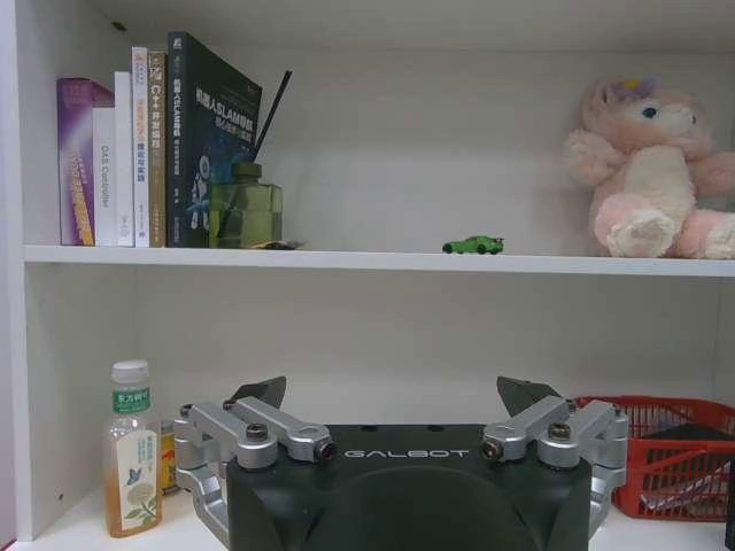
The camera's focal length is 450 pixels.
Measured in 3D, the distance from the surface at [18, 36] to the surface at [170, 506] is five hundred ninety-six millimetres.
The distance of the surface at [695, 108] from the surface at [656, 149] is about ninety-one millimetres.
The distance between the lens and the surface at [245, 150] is seven hundred three millimetres.
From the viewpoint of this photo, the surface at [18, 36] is four hundred ninety-three millimetres away.
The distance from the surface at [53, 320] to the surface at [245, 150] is three hundred fifty-three millimetres.
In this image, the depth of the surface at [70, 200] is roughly five hundred fifty-nine millimetres.
